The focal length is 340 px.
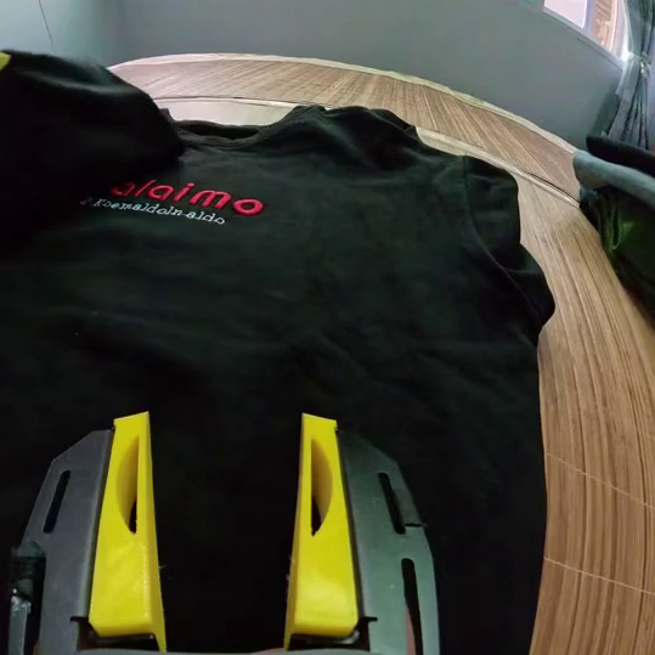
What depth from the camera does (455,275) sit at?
0.905ft

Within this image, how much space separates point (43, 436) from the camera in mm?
129

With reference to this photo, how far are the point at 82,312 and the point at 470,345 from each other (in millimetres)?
259

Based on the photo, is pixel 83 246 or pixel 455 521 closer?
pixel 455 521

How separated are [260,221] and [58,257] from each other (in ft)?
0.552

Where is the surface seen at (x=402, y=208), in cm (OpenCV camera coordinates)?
(7.5, -11.4, 33.2)

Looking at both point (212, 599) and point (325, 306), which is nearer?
point (212, 599)

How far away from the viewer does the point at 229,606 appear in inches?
4.01

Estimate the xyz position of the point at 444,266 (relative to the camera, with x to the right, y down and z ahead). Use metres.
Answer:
(0.095, -0.051, 0.281)

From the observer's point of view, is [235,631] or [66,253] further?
[66,253]

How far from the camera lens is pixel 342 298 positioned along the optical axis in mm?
235

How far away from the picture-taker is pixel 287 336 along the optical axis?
0.204m

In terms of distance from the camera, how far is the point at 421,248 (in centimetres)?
29.2

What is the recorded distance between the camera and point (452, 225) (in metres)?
0.320

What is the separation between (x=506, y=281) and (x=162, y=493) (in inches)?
11.53

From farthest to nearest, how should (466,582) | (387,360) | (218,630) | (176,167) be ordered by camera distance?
(176,167)
(387,360)
(466,582)
(218,630)

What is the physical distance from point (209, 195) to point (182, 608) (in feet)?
1.052

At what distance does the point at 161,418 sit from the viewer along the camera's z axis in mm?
153

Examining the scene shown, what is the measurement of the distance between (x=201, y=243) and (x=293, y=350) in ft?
0.396

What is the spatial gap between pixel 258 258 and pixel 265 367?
0.323ft

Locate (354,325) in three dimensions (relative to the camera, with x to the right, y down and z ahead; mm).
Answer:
(17, -2, 221)

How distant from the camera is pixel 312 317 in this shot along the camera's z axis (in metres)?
0.218

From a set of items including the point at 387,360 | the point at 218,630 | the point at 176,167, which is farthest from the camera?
the point at 176,167
